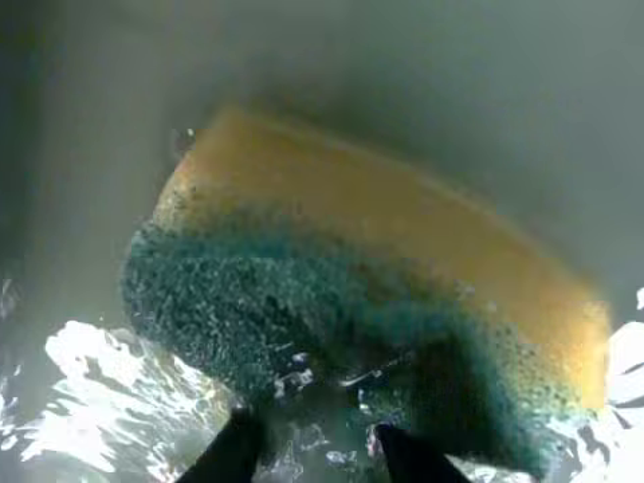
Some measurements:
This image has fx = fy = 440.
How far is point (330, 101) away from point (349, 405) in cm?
6.0 cm
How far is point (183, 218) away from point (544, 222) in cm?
6.9 cm
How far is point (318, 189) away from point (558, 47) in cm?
4.4 cm
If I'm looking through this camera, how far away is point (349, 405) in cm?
9.0 cm
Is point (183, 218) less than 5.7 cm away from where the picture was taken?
no
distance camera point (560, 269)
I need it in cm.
8.3 cm
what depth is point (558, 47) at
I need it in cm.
6.6 cm
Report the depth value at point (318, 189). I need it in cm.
8.0 cm
